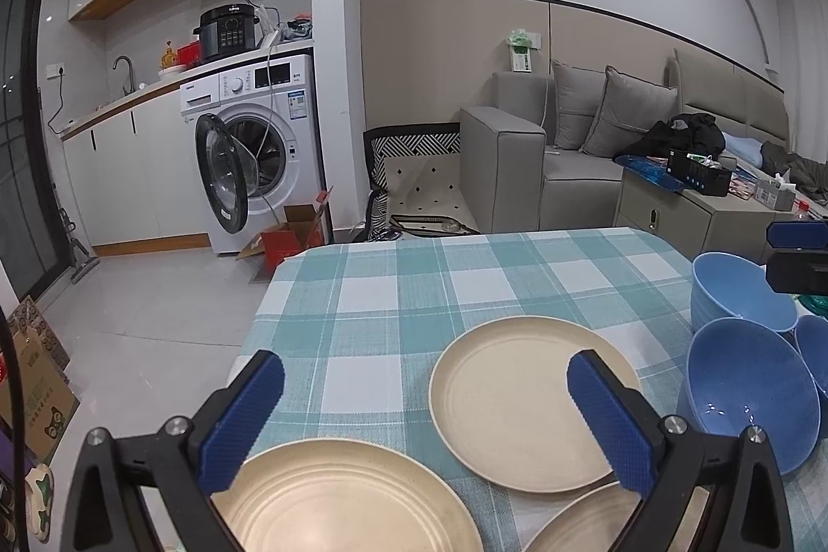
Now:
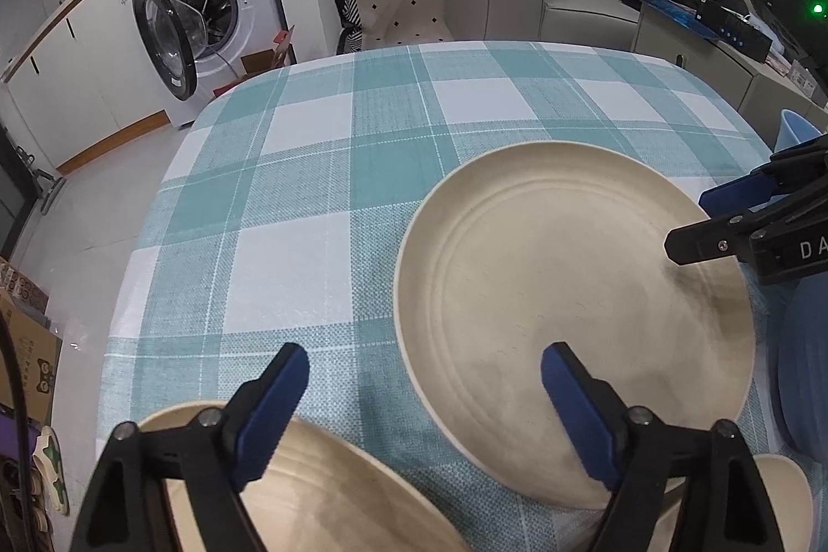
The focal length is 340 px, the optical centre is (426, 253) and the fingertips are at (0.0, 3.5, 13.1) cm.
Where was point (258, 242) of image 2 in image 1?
[341, 365]
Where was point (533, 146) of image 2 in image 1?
[510, 319]
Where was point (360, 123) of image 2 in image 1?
[403, 299]
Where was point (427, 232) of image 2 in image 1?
[446, 367]
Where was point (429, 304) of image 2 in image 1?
[446, 402]
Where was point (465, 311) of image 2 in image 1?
[465, 406]
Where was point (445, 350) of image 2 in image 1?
[454, 423]
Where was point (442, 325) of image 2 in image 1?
[456, 413]
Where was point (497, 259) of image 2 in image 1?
[483, 382]
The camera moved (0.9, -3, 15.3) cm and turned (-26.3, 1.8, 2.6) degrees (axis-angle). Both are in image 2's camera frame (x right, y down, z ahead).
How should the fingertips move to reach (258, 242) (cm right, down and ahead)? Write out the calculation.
In image 1: (341, 365)
Lens distortion: too large to triangulate
Estimated depth ≈ 19.2 cm
Right of the camera ≈ -10.5 cm
Down from the camera ≈ -0.7 cm
From the fingertips = (right, down, depth) - fingertips = (-10.5, -0.7, 19.2) - (0.0, 3.5, 13.1) = (-10.5, -4.2, 6.1) cm
Would closing now pinch that exact spot? no
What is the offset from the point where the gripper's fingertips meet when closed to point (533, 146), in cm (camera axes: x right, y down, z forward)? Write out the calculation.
In image 1: (510, 319)
Lens distortion: too large to triangulate
Estimated depth ≈ 19.0 cm
Right of the camera ≈ 6.4 cm
Down from the camera ≈ -6.5 cm
From the fingertips = (right, down, depth) - fingertips = (6.4, -6.5, 19.0) - (0.0, 3.5, 13.1) = (6.4, -10.0, 5.9) cm
Would closing now pinch that exact spot? no
